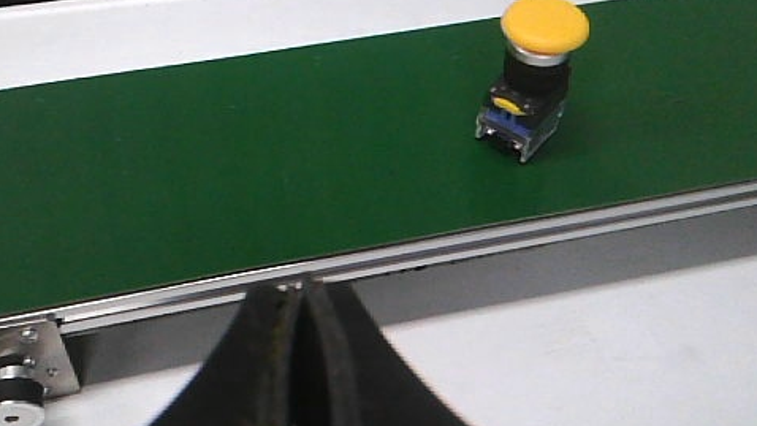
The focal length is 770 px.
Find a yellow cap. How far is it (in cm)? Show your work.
Location: (539, 24)
Edges: (502, 25), (588, 25)
Size in pixels = 588 - 502 = 86 px
Physical size ~ 3.6 cm
Distance from the camera = focal length * physical size / size in pixels = 770 * 3.6 / 86 = 32.2 cm
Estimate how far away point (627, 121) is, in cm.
40.6
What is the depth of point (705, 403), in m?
0.374
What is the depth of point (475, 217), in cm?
36.5
